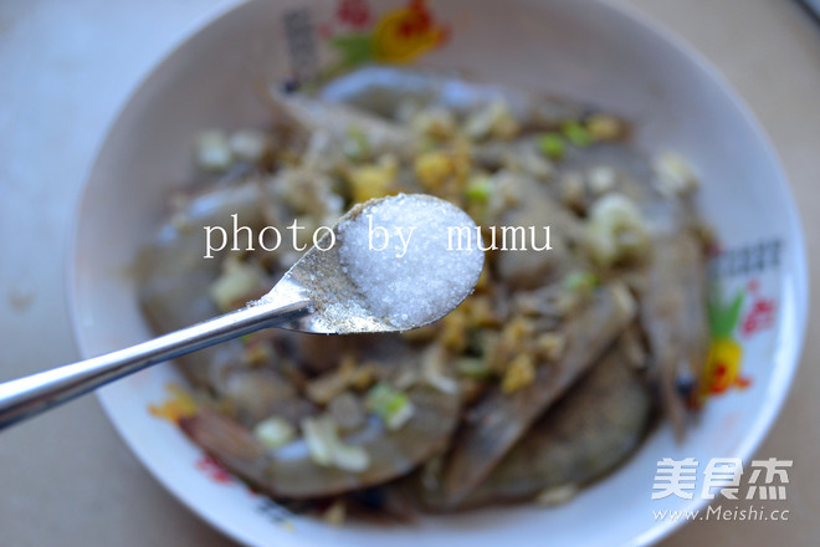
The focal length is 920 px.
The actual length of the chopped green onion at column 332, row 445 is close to 22 millimeters.
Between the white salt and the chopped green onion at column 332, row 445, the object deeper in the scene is the chopped green onion.
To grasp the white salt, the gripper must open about 29 millimeters.
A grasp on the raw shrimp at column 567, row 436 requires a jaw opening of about 24 millimeters.
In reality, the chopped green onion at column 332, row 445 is 11 millimeters wide.
